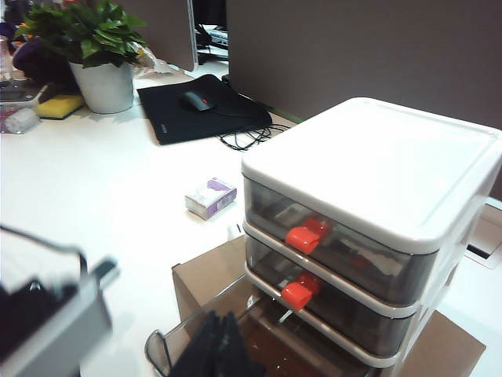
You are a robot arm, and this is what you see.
Lining up the fingers on the cardboard box at 445,351 means moving them 16.0 cm right and 18.3 cm down.
Ignoring sideways offset, the cardboard box at 445,351 is ahead of the fingertips along the gripper's axis by 11.9 cm.
